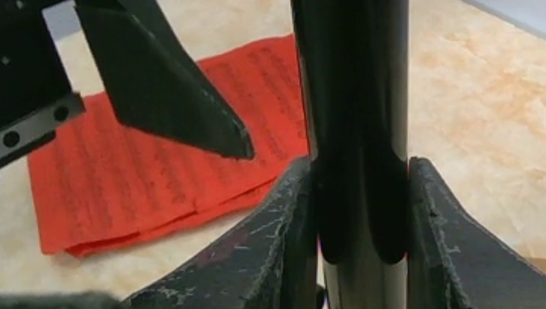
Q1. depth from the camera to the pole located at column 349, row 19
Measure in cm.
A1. 10.1

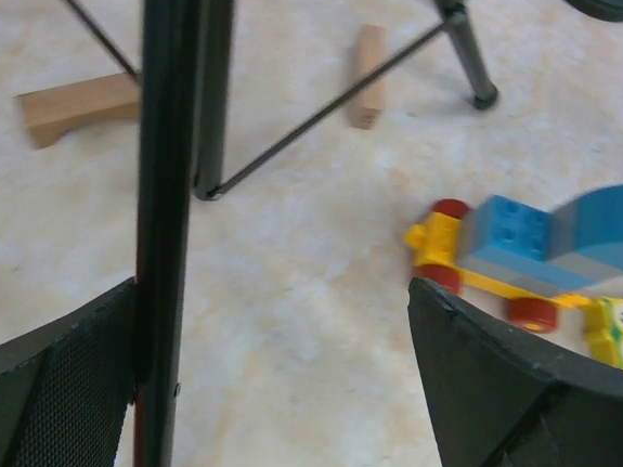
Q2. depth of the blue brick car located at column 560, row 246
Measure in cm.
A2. 25.0

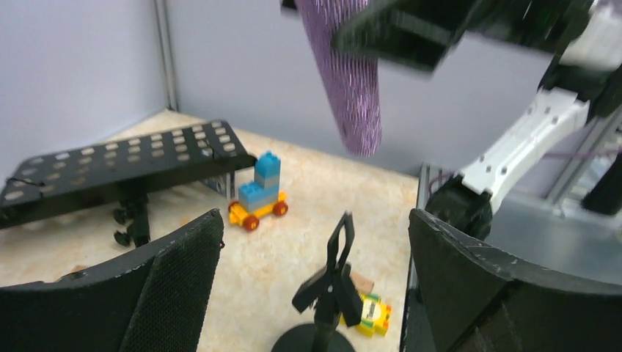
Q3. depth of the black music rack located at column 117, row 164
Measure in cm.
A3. 57.7

